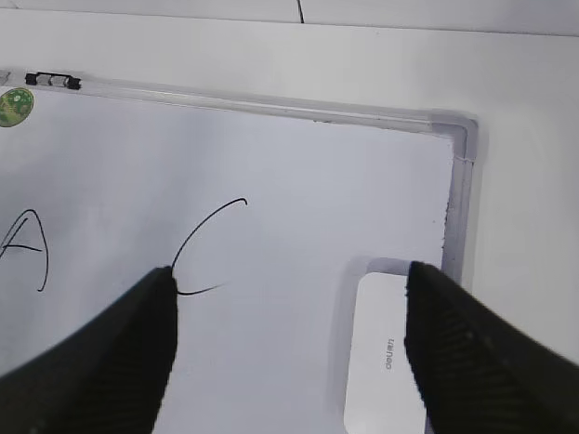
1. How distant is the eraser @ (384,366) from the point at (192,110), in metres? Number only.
0.336
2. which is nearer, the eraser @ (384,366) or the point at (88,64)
eraser @ (384,366)
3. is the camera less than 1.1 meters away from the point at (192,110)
yep
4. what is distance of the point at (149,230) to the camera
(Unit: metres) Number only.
0.476
